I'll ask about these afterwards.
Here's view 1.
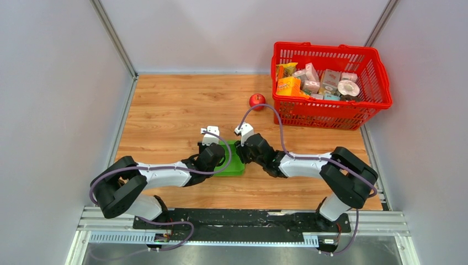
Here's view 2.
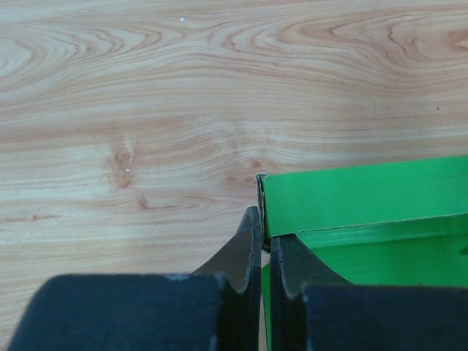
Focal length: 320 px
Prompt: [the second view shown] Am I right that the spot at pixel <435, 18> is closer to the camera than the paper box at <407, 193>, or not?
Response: No.

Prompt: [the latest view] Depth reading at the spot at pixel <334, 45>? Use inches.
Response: 8.4 inches.

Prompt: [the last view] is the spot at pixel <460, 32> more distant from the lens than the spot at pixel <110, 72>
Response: No.

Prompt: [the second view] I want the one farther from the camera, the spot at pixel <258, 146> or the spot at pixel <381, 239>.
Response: The spot at pixel <258, 146>.

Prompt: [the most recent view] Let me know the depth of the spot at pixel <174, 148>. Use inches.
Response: 8.6 inches.

